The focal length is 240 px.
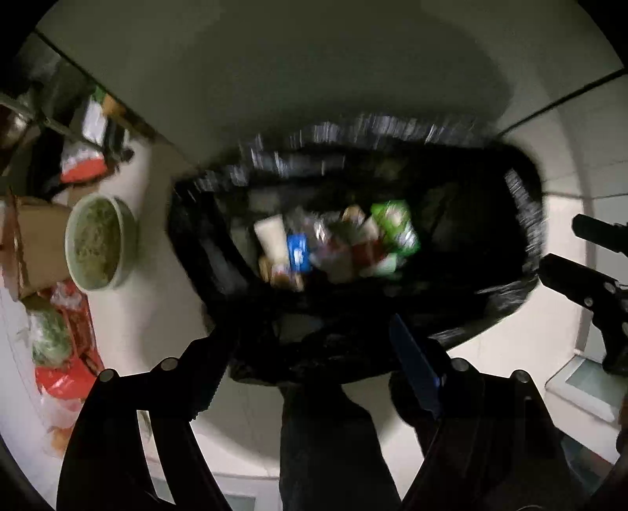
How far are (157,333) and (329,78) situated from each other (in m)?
0.706

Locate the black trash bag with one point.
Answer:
(526, 212)

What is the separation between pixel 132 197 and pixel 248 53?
0.653 metres

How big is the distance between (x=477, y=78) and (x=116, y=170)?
0.856m

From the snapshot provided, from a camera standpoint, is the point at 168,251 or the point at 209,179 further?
the point at 168,251

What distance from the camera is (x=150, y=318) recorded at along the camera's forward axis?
1.802ft

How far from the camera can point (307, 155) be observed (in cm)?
18.3

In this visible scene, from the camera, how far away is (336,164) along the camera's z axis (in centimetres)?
19.9

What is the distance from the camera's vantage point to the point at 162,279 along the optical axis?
552 millimetres

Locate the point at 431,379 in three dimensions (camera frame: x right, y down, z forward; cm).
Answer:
(3.7, 4.0, 6.4)

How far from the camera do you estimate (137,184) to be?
0.537m

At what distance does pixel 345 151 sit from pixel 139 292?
66.4 cm

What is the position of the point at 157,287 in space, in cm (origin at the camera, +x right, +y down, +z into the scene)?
(-42.8, 8.5, 55.1)

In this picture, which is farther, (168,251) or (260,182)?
(168,251)

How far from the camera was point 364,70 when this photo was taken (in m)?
0.133

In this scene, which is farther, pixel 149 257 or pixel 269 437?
pixel 149 257

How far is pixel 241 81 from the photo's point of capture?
0.133m

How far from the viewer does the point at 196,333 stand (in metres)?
0.562
